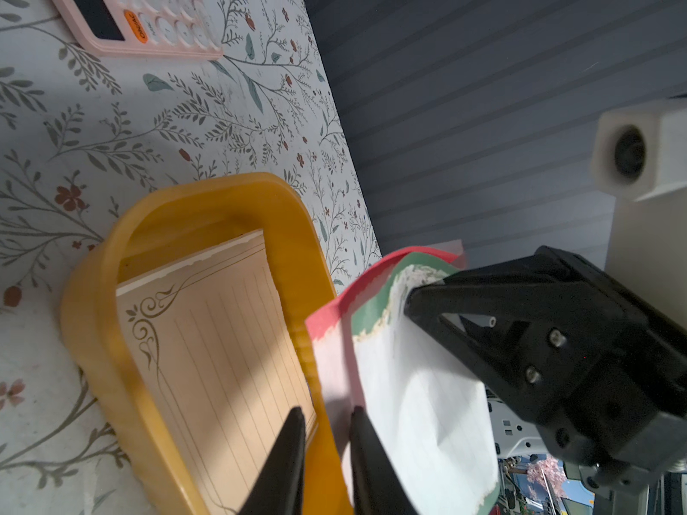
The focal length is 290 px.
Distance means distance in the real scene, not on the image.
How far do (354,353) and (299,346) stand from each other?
0.569 ft

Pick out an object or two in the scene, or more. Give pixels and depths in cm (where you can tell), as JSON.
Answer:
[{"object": "yellow storage box", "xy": [200, 191]}, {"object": "stationery paper", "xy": [418, 400], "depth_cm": 14.9}]

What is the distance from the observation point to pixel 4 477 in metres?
0.10

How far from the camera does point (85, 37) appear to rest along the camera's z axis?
0.14m

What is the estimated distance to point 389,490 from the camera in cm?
6.3

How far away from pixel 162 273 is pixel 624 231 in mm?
236

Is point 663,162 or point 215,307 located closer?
point 663,162

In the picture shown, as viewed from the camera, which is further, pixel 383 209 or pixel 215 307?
pixel 383 209

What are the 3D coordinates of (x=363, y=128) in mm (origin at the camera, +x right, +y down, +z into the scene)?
(41, -253, 607)

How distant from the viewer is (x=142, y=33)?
17.4cm

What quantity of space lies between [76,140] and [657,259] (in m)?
0.28

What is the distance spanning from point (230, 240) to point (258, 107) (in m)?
0.16

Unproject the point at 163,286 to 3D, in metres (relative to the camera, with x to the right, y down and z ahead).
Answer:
(-0.105, 0.016, 0.161)

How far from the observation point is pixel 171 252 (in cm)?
17.7

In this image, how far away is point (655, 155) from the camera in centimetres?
10.7

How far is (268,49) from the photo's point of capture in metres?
0.34

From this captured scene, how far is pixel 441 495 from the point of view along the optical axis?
0.480ft

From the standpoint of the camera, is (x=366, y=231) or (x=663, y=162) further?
(x=366, y=231)
